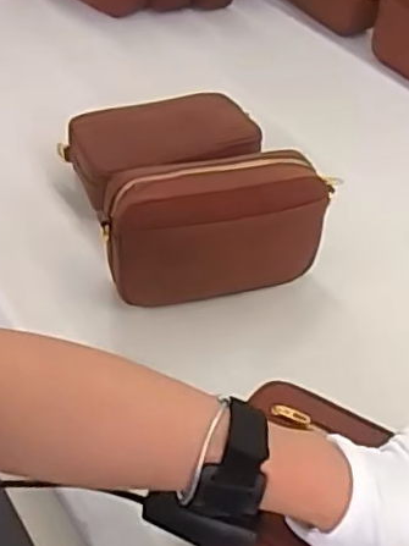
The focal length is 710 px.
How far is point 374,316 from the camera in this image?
26.88 inches

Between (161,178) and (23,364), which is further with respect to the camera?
(161,178)

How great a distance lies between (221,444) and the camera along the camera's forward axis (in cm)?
37.6

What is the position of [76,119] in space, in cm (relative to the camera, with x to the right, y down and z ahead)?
(-13.4, -16.3, 73.7)

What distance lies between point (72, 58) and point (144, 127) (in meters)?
0.23

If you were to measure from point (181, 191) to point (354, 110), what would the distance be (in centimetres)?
39.3

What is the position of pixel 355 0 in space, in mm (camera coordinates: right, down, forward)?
(223, -402, 1012)

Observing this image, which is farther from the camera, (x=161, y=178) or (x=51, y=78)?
(x=51, y=78)

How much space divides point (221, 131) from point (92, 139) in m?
0.14

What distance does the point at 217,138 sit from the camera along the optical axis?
73.6 cm

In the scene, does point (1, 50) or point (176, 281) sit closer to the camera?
point (176, 281)

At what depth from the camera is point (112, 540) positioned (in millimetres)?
492

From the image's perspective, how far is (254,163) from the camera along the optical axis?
0.60 metres

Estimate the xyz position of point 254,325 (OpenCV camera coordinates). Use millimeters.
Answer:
(46, 47, 648)

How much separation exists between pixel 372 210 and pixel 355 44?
14.40 inches

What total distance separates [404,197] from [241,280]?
0.27 metres

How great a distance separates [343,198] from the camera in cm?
77.4

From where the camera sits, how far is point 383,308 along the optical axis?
27.19 inches

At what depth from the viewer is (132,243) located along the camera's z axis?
58.3 cm

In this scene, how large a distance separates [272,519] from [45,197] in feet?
1.52

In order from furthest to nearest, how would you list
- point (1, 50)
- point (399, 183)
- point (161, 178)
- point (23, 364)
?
point (1, 50)
point (399, 183)
point (161, 178)
point (23, 364)

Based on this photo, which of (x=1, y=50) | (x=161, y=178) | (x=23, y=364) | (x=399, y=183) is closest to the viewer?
(x=23, y=364)

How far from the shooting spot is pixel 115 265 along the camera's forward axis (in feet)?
1.99
